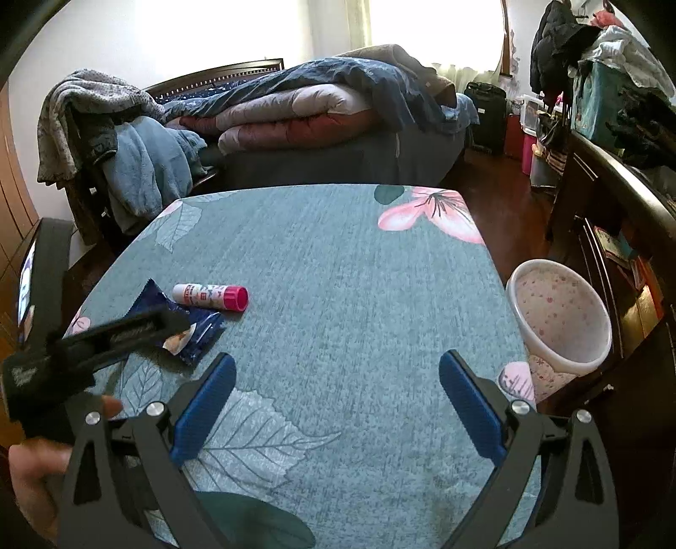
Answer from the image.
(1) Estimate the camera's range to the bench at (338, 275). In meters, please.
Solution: 0.257 meters.
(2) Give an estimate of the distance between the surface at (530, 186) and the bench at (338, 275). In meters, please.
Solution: 2.113 meters.
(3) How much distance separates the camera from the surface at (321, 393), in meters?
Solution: 0.171 meters.
